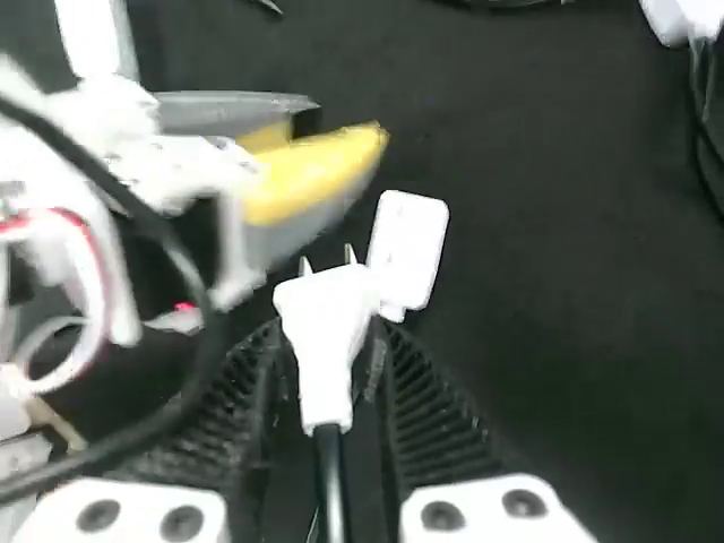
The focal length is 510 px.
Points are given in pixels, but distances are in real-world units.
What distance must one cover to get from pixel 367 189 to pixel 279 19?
98mm

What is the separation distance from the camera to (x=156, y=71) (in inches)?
10.18

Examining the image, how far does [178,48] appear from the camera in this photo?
0.260 meters

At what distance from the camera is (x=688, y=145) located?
254mm

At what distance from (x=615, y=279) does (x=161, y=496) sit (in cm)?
23.2

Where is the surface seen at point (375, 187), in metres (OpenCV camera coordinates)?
(0.010, -0.039, 0.252)

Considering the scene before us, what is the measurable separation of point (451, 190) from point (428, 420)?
6.81 inches

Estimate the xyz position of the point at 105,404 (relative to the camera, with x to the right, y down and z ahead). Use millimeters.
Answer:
(-117, 65, 242)

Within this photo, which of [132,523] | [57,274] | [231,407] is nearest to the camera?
[132,523]

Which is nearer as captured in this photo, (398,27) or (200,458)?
(200,458)

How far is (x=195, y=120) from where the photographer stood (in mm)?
174

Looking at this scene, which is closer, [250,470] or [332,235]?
[250,470]

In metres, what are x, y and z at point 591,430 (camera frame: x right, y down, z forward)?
(0.110, 0.076, 0.240)

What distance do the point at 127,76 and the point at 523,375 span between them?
0.766 feet

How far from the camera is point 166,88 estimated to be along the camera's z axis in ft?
0.844

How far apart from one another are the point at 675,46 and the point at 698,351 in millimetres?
150

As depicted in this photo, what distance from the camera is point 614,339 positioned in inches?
9.62

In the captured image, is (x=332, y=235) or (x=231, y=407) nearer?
(x=231, y=407)

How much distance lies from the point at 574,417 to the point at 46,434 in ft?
0.805

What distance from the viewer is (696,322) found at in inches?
9.64

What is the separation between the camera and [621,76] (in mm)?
258

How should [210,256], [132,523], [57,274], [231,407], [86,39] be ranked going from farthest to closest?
[86,39] > [210,256] > [57,274] > [231,407] > [132,523]

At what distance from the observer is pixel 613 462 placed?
0.239 metres
